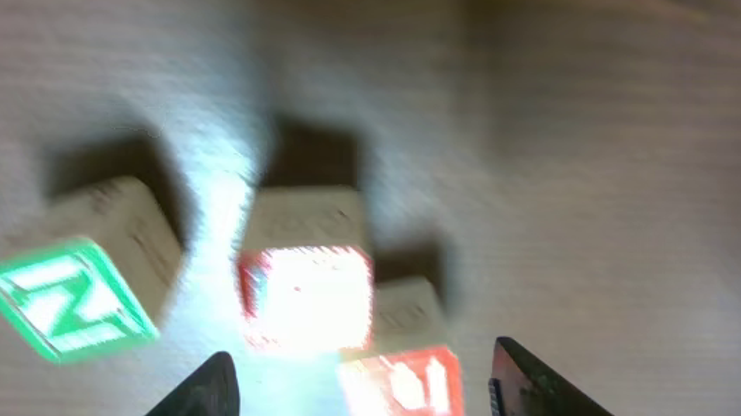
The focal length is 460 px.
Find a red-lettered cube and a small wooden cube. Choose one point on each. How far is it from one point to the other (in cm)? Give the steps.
Red-lettered cube: at (400, 377), depth ≈ 12.0 cm
Small wooden cube: at (80, 281), depth ≈ 9.8 cm
Gap in the image plane ≈ 7.7 cm
Depth gap = 12.0 − 9.8 = 2.2 cm
Straight-line distance = √(gap in the image plane² + depth gap²) = √(7.7² + 2.2²) = 8.0 cm
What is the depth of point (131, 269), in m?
0.103
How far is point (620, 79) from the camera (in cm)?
11.5
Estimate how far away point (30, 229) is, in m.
0.104
